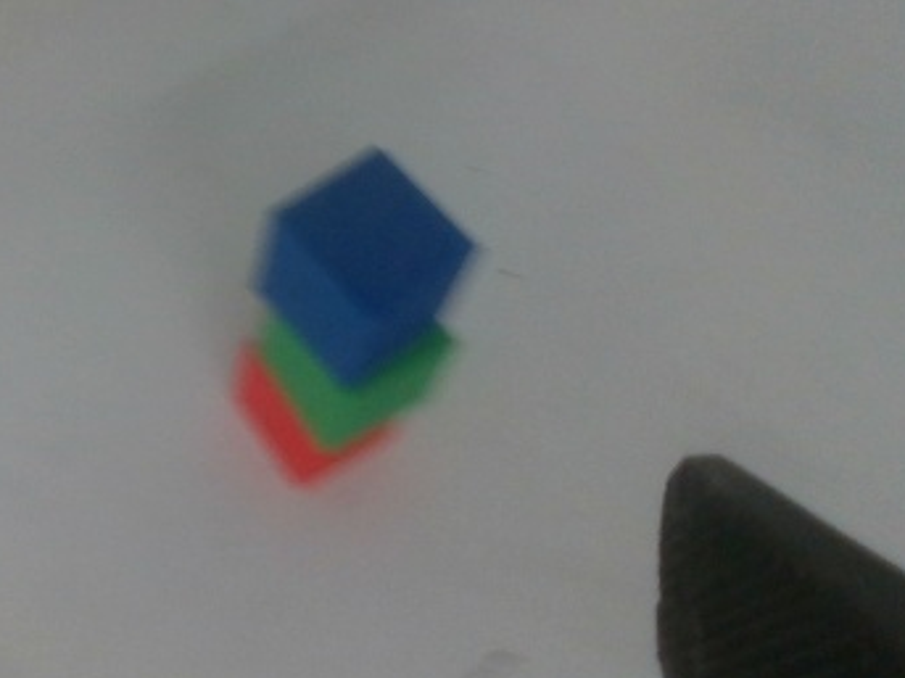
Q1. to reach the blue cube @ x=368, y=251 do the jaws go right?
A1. Yes

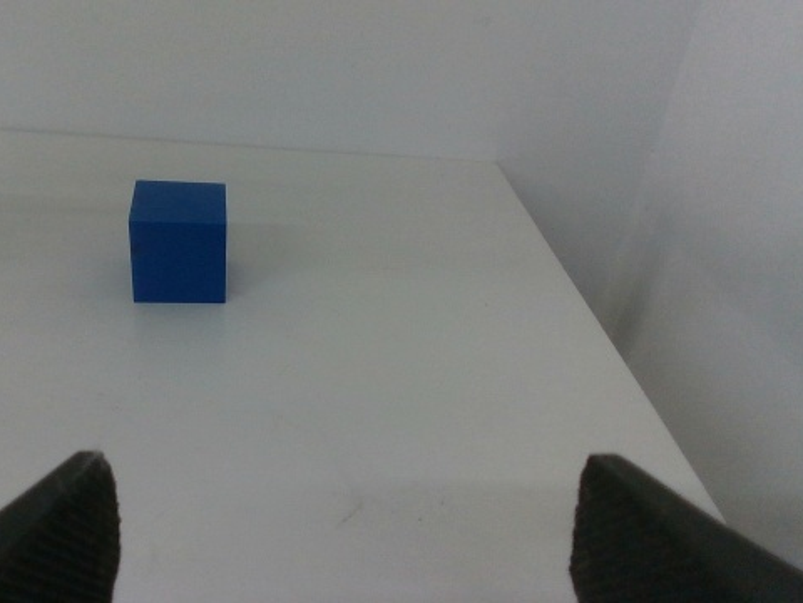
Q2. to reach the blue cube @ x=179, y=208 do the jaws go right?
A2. No

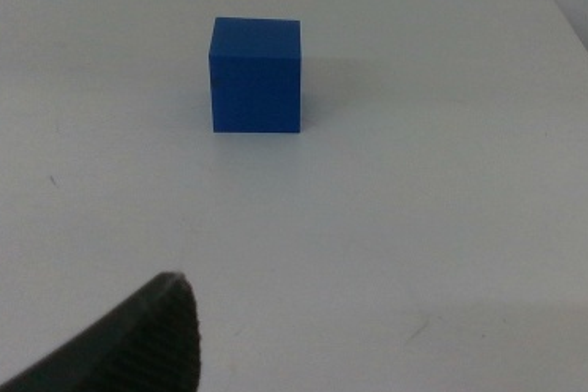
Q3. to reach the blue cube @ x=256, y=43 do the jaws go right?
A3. No

